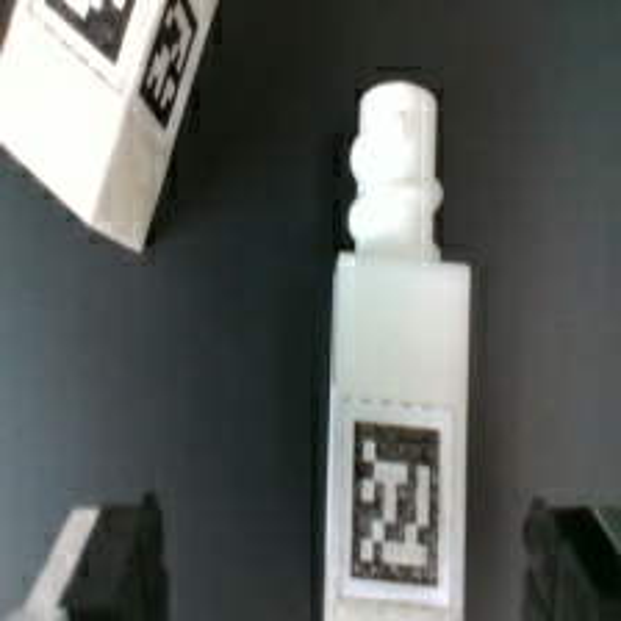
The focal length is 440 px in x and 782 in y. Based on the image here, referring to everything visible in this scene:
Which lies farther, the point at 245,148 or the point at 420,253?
the point at 245,148

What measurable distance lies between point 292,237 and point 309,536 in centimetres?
5.0

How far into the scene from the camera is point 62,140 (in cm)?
10.0

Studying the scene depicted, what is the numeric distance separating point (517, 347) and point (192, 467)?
9.8 cm

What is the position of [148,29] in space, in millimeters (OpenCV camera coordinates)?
(-39, -36, 102)

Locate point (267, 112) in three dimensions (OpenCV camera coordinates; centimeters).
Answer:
(-1.4, -3.2, 13.0)

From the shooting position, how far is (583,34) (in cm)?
13.2

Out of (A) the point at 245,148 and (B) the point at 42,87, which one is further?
(A) the point at 245,148

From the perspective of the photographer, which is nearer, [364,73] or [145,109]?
[145,109]

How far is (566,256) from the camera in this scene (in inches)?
5.15

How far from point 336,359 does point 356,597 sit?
0.099 ft

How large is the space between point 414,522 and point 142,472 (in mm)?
78

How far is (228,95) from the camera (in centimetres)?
13.0

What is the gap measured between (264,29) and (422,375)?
0.246 feet

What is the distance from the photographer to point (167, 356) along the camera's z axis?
0.129 meters

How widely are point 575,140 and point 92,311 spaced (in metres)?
0.146

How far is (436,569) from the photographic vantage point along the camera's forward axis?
0.319 feet

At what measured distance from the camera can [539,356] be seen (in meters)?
0.130

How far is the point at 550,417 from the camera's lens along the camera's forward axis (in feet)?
0.426

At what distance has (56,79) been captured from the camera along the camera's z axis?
0.329 feet

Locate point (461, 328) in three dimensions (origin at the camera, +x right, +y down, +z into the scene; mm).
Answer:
(33, 3, 99)
